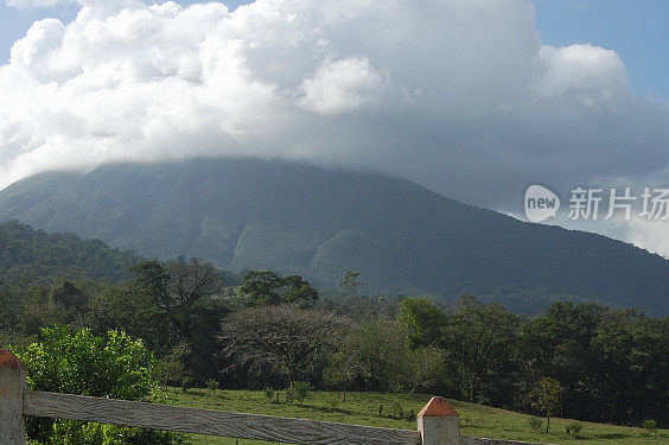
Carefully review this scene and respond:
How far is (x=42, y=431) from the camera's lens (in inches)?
398

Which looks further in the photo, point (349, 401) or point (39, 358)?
point (349, 401)

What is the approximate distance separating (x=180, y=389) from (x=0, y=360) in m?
52.3

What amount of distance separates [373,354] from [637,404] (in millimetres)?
25884

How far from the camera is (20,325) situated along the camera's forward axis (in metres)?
65.1

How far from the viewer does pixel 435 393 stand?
192 ft

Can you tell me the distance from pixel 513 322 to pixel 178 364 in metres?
35.7

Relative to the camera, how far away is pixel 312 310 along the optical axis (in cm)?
6631

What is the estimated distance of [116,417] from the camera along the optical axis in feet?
12.8

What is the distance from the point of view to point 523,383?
66974 millimetres

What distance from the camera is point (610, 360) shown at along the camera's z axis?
6547cm

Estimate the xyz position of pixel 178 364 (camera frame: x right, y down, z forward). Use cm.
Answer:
(-1331, 1215, 5594)

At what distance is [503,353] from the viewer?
6815cm

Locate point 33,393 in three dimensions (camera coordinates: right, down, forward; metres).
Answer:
(-1.80, 1.02, 3.91)

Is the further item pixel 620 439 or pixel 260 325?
pixel 260 325

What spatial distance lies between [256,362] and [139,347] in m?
49.7

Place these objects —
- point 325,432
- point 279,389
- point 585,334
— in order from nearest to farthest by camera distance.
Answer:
point 325,432 < point 279,389 < point 585,334

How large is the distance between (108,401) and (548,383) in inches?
2461

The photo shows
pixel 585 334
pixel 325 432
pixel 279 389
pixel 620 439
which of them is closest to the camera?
pixel 325 432

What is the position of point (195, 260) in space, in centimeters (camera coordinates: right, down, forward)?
(-1626, 446, 7617)

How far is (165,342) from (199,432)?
212ft

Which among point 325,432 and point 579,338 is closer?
point 325,432

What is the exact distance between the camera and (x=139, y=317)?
67004mm
